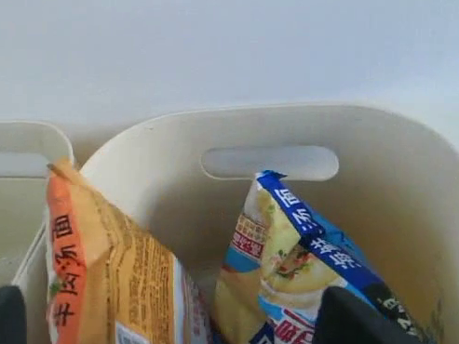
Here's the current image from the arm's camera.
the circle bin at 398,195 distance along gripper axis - 4.2 in
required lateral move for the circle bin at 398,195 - right
